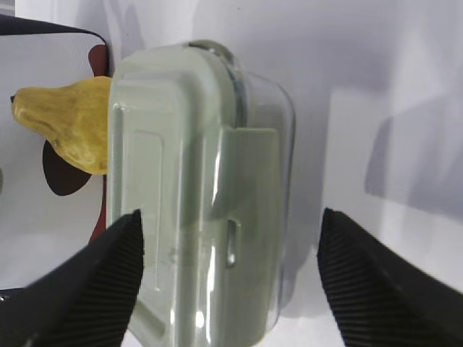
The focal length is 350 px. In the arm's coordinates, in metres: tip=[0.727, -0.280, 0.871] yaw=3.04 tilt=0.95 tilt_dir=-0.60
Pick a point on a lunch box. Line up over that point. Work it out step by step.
Lunch box: pixel (202, 195)
Going straight down, the gripper lands at: (248, 230)
Gap right in the picture: about -0.012 m
Gap up in the picture: about 0.013 m
Picture right, in the arm's axes = (cos(yaw), sin(yaw)) = (cos(3.04), sin(3.04)) = (-0.995, 0.101)
Picture up, in the arm's axes = (-sin(yaw), cos(yaw)) = (-0.101, -0.995)
Move = gap right * picture right + gap up * picture up = -0.012 * (-0.995, 0.101) + 0.013 * (-0.101, -0.995) = (0.011, -0.014) m
New position = tip + move = (0.727, -0.280) + (0.011, -0.014) = (0.738, -0.294) m
Distance to move = sqrt(0.011^2 + (-0.014)^2) = 0.018 m
Already lined up (within 0.02 m)? 0.018 < 0.02, so yes
